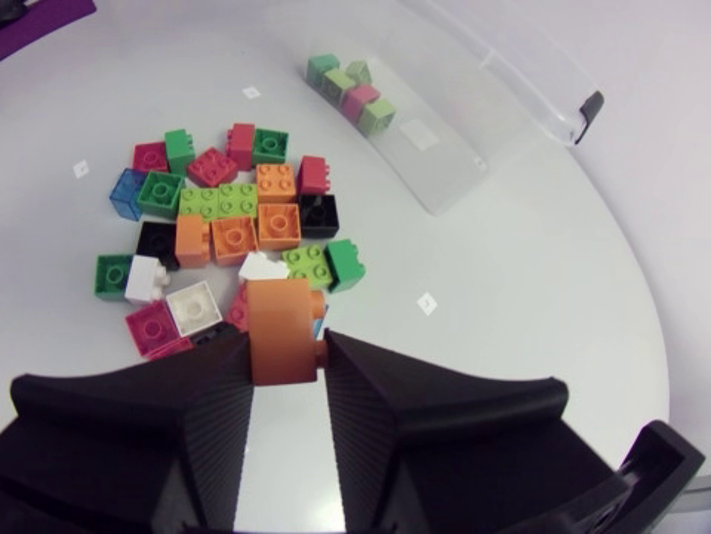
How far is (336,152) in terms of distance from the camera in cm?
32.2

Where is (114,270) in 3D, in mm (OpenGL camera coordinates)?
(-173, -5, -200)

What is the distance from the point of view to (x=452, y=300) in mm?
302

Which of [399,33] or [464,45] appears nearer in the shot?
[464,45]

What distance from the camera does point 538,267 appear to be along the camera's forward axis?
0.358 metres

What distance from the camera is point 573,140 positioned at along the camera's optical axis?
7.00 inches

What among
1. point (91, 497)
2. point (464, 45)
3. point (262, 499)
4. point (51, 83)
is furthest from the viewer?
point (51, 83)

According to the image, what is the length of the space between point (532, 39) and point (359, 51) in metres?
0.195

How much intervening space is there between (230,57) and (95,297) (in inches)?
12.56

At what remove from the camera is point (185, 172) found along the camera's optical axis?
25.7cm

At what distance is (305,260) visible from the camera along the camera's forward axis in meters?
0.250

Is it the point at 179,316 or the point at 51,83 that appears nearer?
the point at 179,316

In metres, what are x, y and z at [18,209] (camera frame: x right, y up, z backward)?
(-0.314, 0.051, -0.194)

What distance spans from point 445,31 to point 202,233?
21.9 cm

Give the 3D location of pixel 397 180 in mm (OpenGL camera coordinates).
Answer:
(44, 86, -332)

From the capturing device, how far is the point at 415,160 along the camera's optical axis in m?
0.299

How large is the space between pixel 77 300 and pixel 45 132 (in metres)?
0.212

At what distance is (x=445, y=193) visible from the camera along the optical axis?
29.3 centimetres

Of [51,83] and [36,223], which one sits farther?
[51,83]

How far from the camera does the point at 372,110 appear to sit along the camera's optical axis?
300 mm

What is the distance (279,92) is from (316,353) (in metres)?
0.326

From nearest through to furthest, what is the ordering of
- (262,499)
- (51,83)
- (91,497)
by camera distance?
(91,497) → (262,499) → (51,83)

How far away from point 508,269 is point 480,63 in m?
0.226
